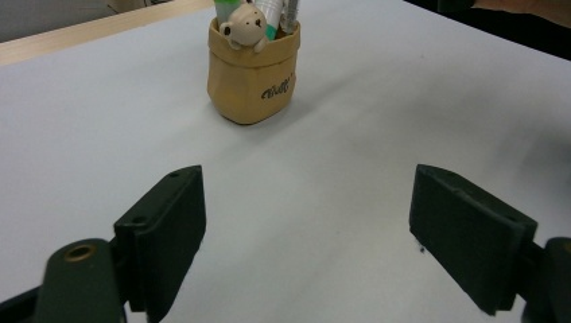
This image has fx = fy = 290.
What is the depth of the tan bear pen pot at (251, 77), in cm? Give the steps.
Real span ≈ 7.6 cm
Edges: (209, 70), (295, 76)
Span in pixels = √((295 − 209)² + (76 − 70)²) = 86 px
Distance = focal length × real span / span in pixels = 290 × 7.6 / 86 = 25.6 cm
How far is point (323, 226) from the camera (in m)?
0.210
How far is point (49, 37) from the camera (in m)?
0.380
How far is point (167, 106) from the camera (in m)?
0.279
